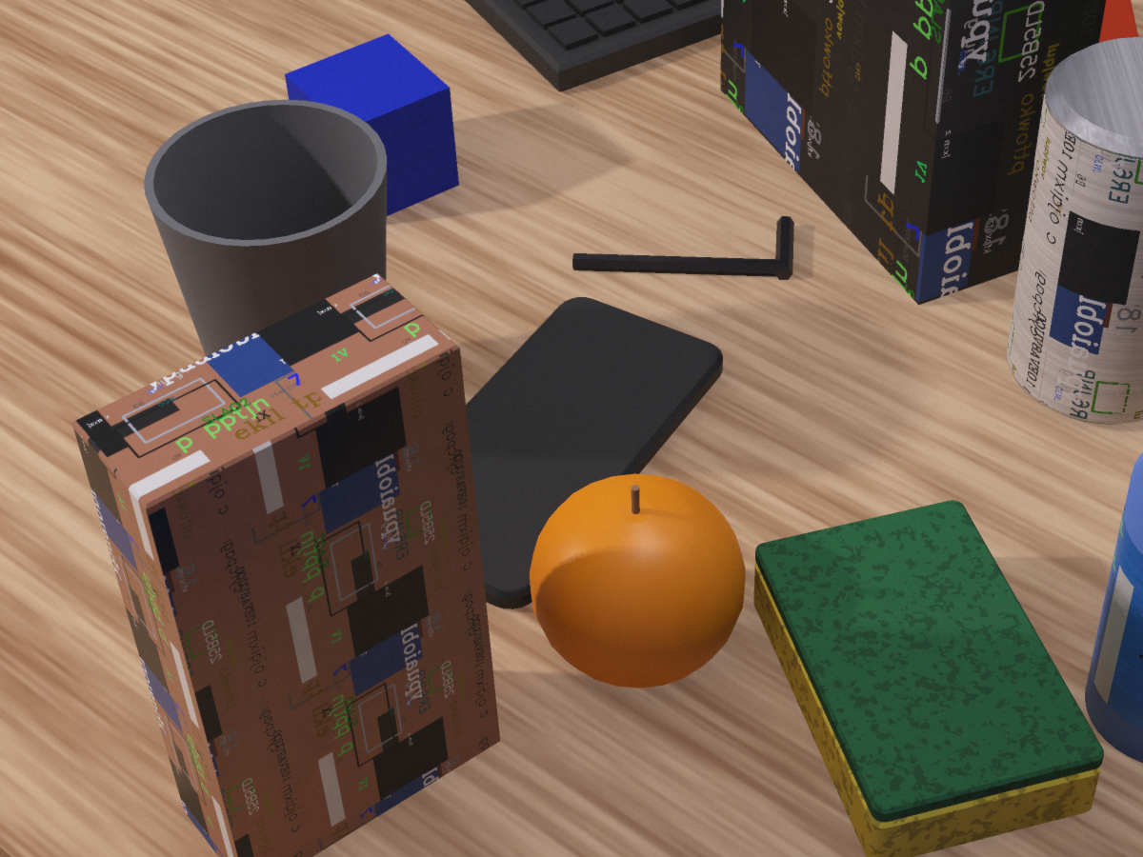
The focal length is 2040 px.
Question: How much farther from the viewer is the hex key at x=699, y=264 than the box at x=303, y=569? No need to be exact. Reply in plain English.
Answer: Seen from the camera, the hex key at x=699, y=264 lies further off than the box at x=303, y=569 by about 26 centimetres.

Question: How much farther from the viewer is the sponge at x=923, y=682 than point x=420, y=317? No need to be exact. Reply in plain English.
Answer: Seen from the camera, the sponge at x=923, y=682 lies further off than point x=420, y=317 by about 8 centimetres.

Question: How much farther from the viewer is point x=95, y=531 than point x=688, y=580? No need to be exact. Reply in plain English.
Answer: Seen from the camera, point x=95, y=531 lies further off than point x=688, y=580 by about 10 centimetres.

Question: How much farther from the viewer is the cup at x=269, y=196 than point x=930, y=637? No need to be exact. Reply in plain English.
Answer: Seen from the camera, the cup at x=269, y=196 lies further off than point x=930, y=637 by about 9 centimetres.

Question: How much farther from the viewer is point x=519, y=168 than point x=904, y=723? No need to be exact. Reply in plain English.
Answer: Seen from the camera, point x=519, y=168 lies further off than point x=904, y=723 by about 25 centimetres.

